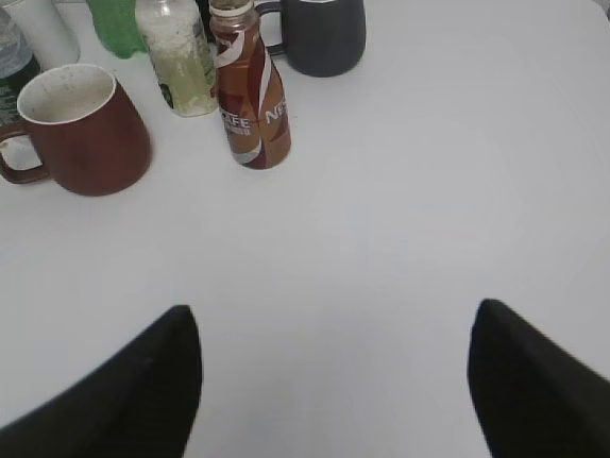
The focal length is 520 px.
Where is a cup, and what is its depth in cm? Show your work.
Location: (83, 126)
Opposite edges: (75, 64), (75, 192)
Span in the image = 192 - 64 = 128 px
Real span ~ 10.7 cm
Depth = focal length * real span / span in the image = 520 * 10.7 / 128 = 43.5 cm
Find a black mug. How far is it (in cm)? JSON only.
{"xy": [322, 31], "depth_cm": 50.3}
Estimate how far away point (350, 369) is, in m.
0.353
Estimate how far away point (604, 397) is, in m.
0.078
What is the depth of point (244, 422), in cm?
33.5
